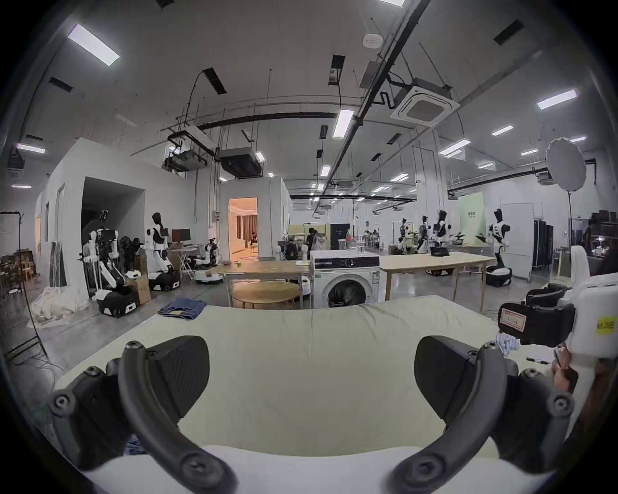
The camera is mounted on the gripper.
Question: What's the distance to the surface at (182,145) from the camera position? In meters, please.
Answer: 4.087 meters.

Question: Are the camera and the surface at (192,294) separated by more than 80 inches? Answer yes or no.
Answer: Yes.

